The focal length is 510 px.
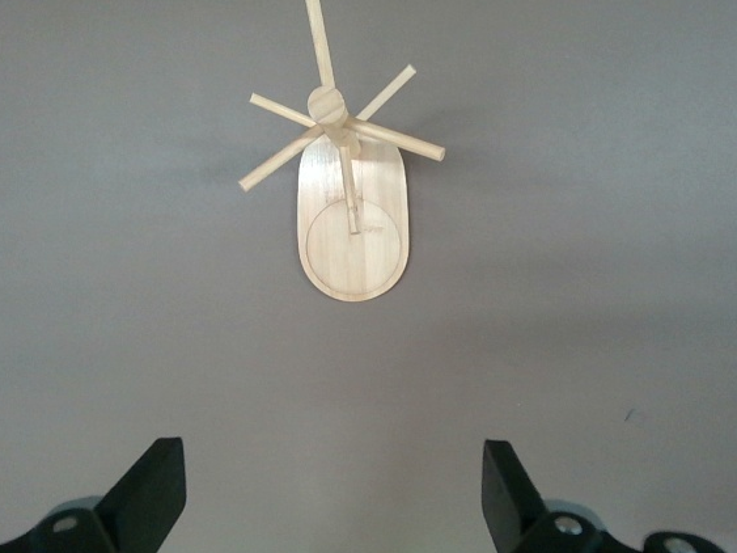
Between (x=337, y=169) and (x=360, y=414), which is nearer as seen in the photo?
(x=337, y=169)

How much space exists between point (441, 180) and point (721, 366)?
0.437 metres

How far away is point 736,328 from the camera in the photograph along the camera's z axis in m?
0.647

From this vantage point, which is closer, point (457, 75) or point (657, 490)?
point (457, 75)

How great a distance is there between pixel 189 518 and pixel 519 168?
25.57 inches

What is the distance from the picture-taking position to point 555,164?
624mm

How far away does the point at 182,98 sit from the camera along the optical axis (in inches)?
24.51

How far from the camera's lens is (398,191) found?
2.040 ft

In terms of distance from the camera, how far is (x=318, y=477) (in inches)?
27.25

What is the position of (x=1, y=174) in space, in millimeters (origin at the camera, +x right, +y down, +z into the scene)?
(-469, -130, 641)

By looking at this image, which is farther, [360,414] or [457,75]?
[360,414]

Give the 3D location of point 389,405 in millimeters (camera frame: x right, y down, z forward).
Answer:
(28, 171, 674)

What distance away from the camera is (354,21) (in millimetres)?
605

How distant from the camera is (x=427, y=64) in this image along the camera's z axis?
0.610m

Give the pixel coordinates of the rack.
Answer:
(352, 214)

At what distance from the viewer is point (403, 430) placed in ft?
2.227

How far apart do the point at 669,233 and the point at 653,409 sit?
231 mm

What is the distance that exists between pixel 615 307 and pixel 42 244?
2.444 feet
